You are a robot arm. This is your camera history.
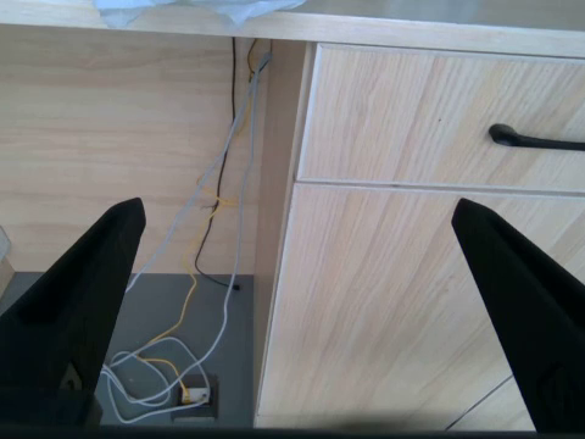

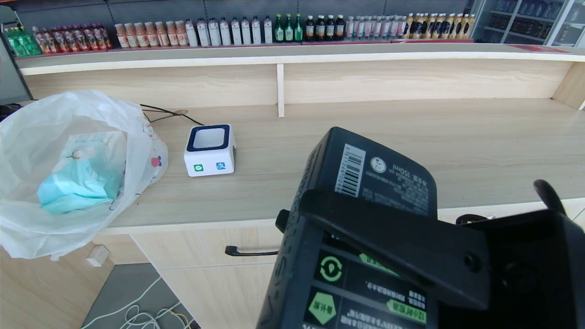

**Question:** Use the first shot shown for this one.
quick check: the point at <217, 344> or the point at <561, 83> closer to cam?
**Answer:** point at <561, 83>

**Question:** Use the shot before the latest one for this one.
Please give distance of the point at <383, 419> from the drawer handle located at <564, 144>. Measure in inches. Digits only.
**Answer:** 25.8

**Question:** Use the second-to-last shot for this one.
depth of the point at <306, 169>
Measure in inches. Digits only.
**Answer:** 14.0

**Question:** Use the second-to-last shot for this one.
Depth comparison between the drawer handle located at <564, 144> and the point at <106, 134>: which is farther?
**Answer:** point at <106, 134>

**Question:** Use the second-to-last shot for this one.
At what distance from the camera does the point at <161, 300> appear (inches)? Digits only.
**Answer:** 45.2

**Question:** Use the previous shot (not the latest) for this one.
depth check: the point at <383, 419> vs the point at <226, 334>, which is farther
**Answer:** point at <226, 334>

